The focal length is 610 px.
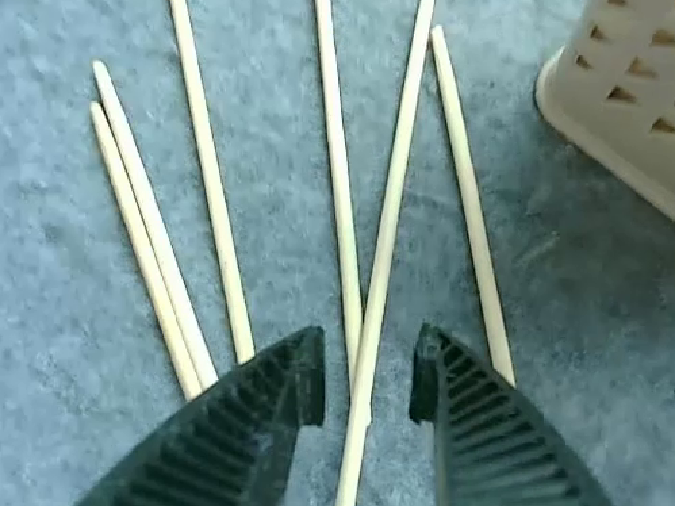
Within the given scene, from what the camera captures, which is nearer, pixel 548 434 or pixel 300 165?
pixel 548 434

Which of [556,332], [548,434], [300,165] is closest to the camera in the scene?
[548,434]

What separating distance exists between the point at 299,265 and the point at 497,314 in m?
0.066

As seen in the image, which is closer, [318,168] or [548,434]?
[548,434]

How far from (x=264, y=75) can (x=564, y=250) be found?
0.123 m

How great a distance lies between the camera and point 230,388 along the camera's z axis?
107 millimetres

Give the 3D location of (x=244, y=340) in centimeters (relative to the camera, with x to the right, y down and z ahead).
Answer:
(-2.9, 2.7, 19.4)

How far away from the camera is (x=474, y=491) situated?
0.083 metres

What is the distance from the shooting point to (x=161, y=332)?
0.200m

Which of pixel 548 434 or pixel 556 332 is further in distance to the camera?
pixel 556 332

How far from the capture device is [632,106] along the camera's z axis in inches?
6.87

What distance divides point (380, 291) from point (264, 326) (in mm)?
39

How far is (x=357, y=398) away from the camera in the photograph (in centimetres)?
18.9

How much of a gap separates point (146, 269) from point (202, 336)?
0.093 ft

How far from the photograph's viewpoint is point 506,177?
20.6 cm

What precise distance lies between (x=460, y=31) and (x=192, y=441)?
18.2cm

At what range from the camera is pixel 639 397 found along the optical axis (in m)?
0.185

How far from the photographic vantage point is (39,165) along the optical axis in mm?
218

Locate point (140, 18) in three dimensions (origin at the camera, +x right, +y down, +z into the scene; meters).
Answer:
(-0.075, -0.089, 0.232)

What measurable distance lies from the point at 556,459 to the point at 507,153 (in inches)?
5.43

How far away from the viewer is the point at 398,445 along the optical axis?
18.7 centimetres

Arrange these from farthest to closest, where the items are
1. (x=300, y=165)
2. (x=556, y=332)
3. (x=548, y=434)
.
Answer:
1. (x=300, y=165)
2. (x=556, y=332)
3. (x=548, y=434)

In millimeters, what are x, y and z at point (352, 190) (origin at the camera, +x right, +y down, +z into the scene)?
(5, -22, 209)
